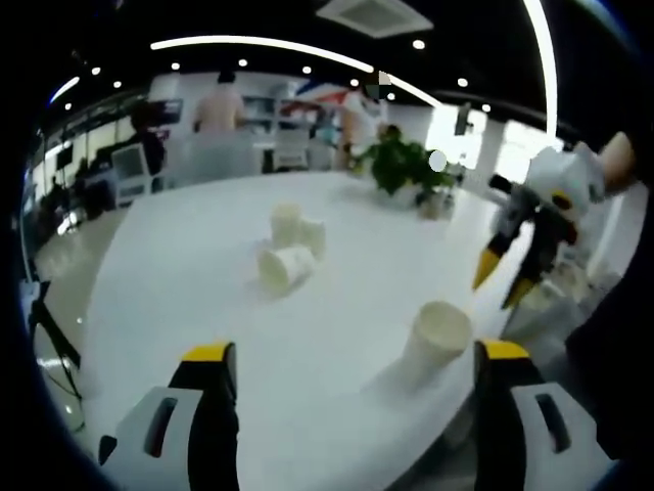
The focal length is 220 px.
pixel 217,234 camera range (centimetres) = 48
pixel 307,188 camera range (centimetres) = 92
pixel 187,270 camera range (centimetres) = 35
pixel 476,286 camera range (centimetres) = 21
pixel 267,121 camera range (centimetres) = 408
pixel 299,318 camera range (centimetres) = 32
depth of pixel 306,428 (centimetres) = 18
